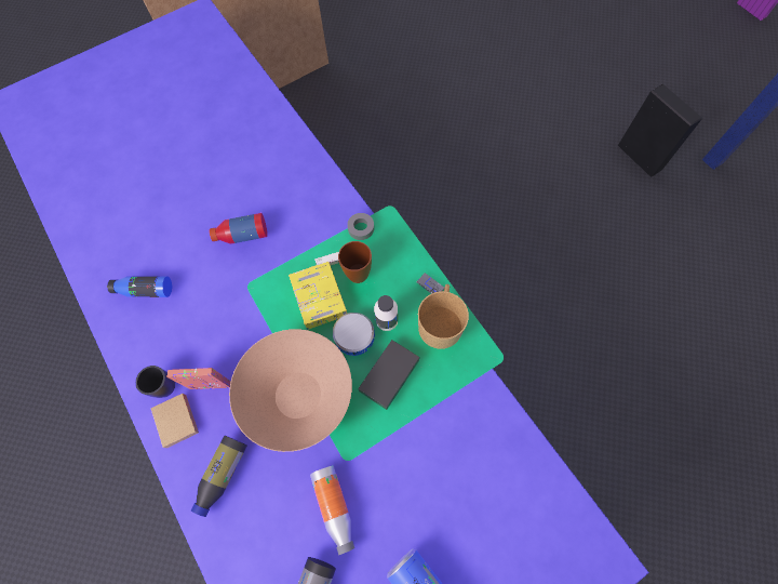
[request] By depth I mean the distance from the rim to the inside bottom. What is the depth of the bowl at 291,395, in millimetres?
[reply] 73
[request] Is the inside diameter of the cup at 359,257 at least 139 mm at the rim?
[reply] no
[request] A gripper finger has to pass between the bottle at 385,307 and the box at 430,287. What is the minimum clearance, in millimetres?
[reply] 84
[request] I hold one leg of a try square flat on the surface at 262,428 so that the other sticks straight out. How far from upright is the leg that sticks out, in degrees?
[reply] 47
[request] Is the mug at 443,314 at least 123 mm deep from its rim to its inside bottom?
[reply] no
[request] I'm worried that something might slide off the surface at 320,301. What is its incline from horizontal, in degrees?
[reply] 0
